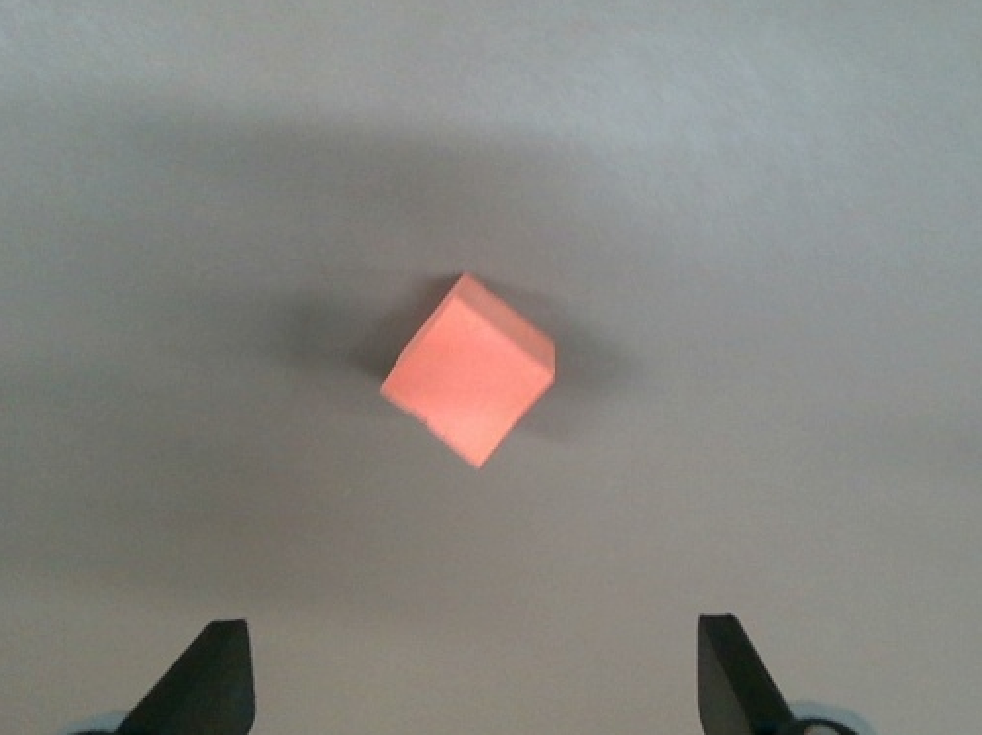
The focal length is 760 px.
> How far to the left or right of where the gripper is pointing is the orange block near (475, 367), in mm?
12 mm left.
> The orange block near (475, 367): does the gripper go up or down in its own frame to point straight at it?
Up.
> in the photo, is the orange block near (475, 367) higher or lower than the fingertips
Higher.
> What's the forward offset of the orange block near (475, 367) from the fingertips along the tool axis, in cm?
Approx. 20.3 cm.
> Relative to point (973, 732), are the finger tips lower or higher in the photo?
Higher.
